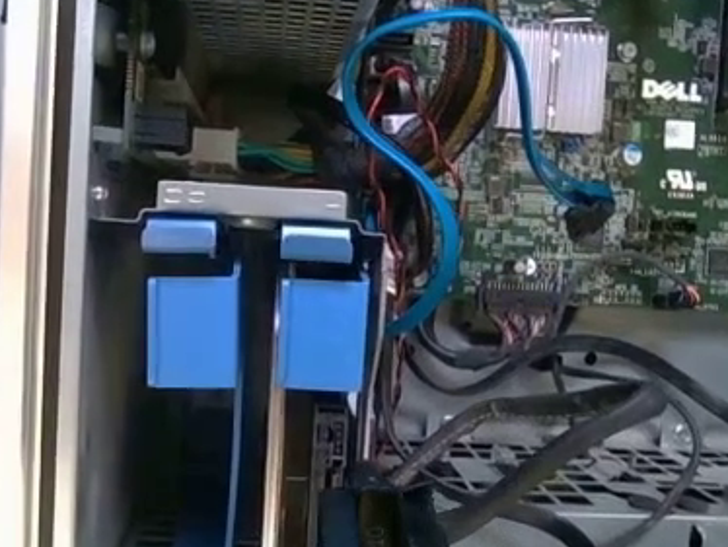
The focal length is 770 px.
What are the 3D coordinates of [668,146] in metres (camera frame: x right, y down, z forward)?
(0.129, -0.054, 0.336)

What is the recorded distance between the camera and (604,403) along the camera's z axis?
34.4 cm

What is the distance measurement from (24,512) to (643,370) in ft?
0.909

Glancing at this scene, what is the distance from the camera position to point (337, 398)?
0.187 metres

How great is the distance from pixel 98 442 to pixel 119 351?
0.081 ft

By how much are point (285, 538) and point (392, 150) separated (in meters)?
0.109

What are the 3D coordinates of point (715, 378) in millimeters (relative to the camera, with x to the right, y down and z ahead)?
(159, 48, 359)

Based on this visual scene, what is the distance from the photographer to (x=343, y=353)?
18.1 centimetres

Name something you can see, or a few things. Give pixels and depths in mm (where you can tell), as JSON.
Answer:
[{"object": "case wall", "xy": [78, 197], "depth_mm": 162}, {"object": "blue cable", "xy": [448, 224]}, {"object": "motherboard", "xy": [703, 139], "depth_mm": 339}]

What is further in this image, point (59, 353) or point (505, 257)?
point (505, 257)

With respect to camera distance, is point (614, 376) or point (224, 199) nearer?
point (224, 199)

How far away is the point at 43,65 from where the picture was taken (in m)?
0.315

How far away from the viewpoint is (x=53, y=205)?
16.3 cm

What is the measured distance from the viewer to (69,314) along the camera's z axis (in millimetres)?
161

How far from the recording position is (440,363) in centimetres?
33.5

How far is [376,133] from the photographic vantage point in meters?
0.221

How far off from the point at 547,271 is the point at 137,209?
199 mm

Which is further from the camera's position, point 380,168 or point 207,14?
point 380,168
